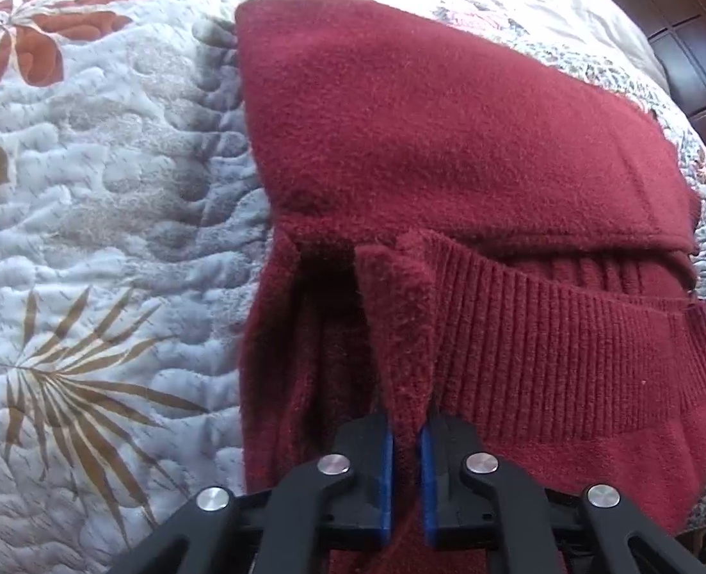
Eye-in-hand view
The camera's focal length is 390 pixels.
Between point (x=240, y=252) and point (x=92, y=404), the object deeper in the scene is point (x=240, y=252).
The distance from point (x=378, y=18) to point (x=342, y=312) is 16.3 centimetres.
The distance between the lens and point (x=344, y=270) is 14.1 centimetres.
